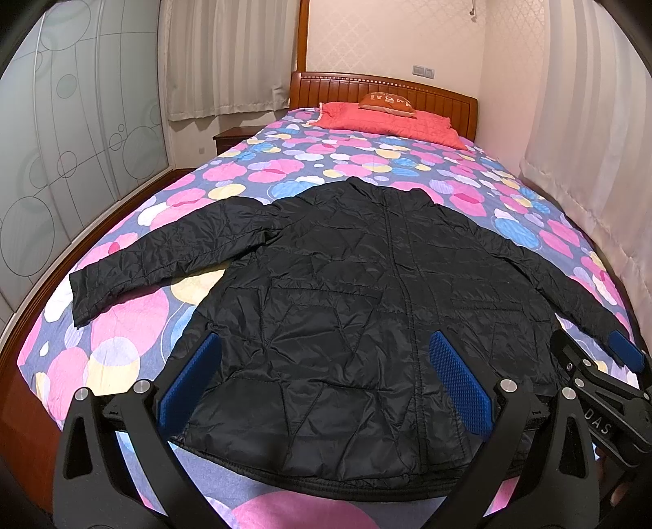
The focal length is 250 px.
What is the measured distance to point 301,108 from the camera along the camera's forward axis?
164.2 cm

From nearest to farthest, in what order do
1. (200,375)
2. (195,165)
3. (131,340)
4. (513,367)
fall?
(200,375), (513,367), (131,340), (195,165)

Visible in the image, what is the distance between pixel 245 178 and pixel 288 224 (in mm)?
335

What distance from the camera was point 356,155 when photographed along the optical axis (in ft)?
2.814

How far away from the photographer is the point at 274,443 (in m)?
0.153

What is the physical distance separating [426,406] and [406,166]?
0.796 meters

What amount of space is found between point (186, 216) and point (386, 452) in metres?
0.473

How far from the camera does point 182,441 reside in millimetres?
143

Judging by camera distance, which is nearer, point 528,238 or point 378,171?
point 528,238

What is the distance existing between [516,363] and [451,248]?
0.725 feet

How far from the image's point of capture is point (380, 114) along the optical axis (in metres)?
1.283

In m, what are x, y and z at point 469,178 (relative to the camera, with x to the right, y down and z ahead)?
(0.520, -0.306, 0.776)

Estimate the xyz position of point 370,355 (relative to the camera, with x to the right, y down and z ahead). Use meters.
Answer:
(0.041, 0.089, 0.224)

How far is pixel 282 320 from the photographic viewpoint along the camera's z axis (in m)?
0.262

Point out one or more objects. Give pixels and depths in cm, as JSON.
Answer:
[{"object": "nightstand", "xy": [232, 136], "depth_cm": 160.0}, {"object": "black quilted jacket", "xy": [346, 293], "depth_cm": 29.5}, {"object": "red pillow", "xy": [391, 122], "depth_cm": 126.2}]

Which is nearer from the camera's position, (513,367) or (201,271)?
(513,367)

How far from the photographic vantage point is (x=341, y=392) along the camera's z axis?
0.192 meters

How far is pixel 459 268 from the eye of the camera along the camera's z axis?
1.118 feet
